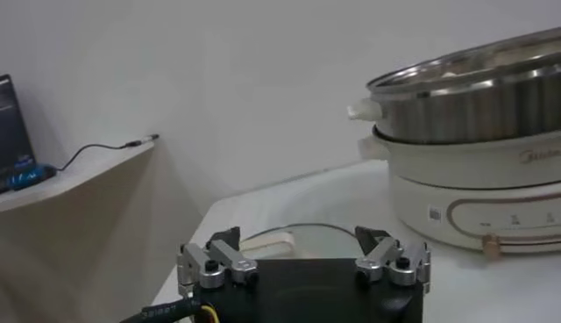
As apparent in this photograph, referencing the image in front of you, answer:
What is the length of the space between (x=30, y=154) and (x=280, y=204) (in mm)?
671

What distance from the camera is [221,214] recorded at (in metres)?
0.694

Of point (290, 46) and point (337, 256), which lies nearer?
point (337, 256)

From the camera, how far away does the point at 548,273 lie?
0.300 meters

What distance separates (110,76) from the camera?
0.735 meters

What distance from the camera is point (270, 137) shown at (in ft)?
2.484

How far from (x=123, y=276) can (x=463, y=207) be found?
3.184 ft

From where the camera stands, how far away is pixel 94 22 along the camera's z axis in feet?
2.295

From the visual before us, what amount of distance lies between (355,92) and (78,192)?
827 mm

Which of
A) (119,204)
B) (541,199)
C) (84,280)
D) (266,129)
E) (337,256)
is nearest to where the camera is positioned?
(541,199)

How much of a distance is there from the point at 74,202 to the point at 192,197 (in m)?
0.360

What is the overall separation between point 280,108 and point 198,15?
29.3 centimetres

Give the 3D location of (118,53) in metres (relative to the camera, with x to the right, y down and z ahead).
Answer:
(-0.413, -0.278, 0.717)

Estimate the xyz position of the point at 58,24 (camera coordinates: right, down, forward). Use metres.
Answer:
(-0.557, -0.346, 0.706)

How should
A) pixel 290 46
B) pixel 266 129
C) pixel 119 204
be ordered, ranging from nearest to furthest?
1. pixel 290 46
2. pixel 266 129
3. pixel 119 204

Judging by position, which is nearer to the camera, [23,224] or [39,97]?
[39,97]

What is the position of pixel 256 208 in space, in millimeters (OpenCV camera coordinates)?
(-62, 102, 670)

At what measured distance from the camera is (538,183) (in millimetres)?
285

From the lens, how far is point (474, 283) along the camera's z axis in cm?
31.2

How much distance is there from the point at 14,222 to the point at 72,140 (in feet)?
1.152

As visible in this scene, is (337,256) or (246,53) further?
(246,53)

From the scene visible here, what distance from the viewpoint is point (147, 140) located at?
735 millimetres

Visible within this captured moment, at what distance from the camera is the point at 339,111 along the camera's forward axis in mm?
729
